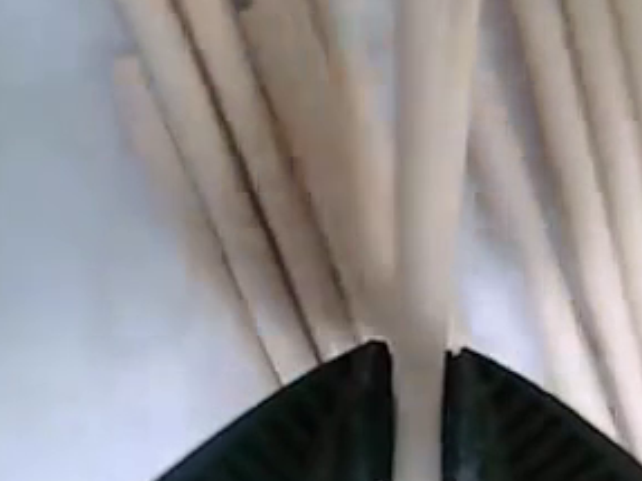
range to the spot at x=345, y=23 (cm): 13.6
the spot at x=218, y=88 z distance from camera (cm): 13.6
viewer distance to the spot at x=79, y=101 (cm): 13.6
the spot at x=578, y=34 distance from lens (cm): 13.6
the spot at x=327, y=379 camera range (cm): 12.6
the spot at x=126, y=25 distance from viewpoint (cm): 13.4
the spot at x=267, y=448 range from camera (cm): 11.3
